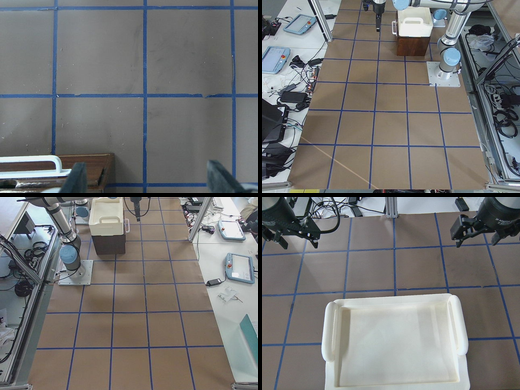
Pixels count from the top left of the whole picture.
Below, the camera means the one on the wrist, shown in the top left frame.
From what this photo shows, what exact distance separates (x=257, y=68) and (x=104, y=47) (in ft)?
1.370

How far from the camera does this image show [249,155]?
0.534m

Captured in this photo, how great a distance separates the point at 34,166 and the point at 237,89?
548 mm

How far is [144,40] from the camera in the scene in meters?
0.537

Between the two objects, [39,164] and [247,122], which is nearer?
[39,164]

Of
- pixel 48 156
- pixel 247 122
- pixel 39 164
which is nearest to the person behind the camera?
pixel 48 156

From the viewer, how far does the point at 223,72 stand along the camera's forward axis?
53.6cm

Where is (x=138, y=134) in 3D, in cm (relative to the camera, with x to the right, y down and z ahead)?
(2.7, 10.3, 53.6)

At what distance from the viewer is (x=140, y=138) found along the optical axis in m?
0.536

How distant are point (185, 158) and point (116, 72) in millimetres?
299

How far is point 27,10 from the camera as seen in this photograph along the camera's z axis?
0.539m

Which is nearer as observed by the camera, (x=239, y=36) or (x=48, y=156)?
(x=48, y=156)

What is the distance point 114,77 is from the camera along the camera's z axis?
21.15 inches

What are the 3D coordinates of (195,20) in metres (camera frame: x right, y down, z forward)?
(0.182, -0.208, 0.537)

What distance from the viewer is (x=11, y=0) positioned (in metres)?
0.539

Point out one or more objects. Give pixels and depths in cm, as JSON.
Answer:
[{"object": "handle", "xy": [27, 159], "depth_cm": 40.2}]

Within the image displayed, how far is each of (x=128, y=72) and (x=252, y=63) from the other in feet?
1.108

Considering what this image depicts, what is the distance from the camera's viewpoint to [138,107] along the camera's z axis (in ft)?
1.760
